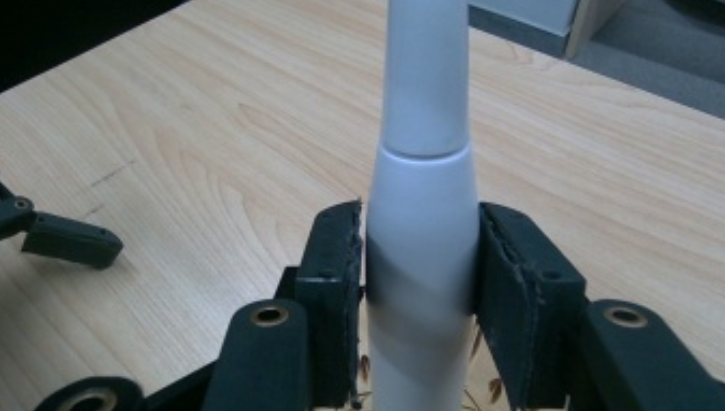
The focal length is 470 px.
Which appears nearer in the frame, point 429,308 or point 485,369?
point 429,308

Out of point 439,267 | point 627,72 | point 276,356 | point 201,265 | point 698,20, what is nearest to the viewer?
point 276,356

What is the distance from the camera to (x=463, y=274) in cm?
9.0

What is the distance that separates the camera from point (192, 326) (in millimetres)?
227

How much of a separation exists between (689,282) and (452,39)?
0.714 feet

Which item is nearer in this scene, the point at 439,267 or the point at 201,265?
the point at 439,267

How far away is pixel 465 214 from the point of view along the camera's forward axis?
0.09 m

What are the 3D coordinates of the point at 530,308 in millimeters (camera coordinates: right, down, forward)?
(26, 16, 71)

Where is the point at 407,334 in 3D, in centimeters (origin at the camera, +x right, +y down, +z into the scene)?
(0.9, 2.6, 9.3)

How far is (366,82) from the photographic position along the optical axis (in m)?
0.34

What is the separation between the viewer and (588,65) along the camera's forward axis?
1.29m

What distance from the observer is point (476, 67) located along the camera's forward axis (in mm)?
345

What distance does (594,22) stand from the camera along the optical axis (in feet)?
4.39

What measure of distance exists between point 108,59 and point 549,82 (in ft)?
1.12

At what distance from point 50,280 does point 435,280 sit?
0.790 ft

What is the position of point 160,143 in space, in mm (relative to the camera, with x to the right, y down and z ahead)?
(-133, -41, 312)

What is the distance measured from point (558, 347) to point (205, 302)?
0.646 feet

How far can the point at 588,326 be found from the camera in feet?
0.22

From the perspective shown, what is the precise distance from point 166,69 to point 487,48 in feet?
0.82

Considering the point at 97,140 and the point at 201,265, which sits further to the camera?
the point at 97,140

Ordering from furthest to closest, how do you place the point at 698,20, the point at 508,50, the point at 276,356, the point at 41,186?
the point at 698,20, the point at 508,50, the point at 41,186, the point at 276,356

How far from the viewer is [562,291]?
7.0 cm

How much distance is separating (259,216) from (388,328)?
0.18 meters
